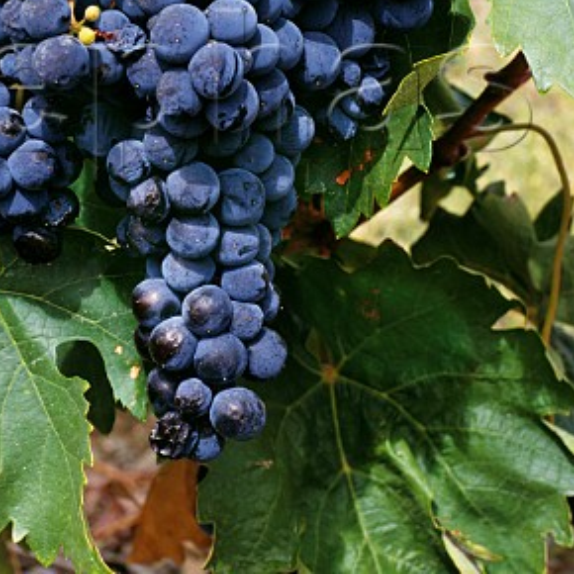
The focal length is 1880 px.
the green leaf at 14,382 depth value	21.2 inches
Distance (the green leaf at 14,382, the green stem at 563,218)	9.3 inches
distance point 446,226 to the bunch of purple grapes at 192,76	11.3 inches
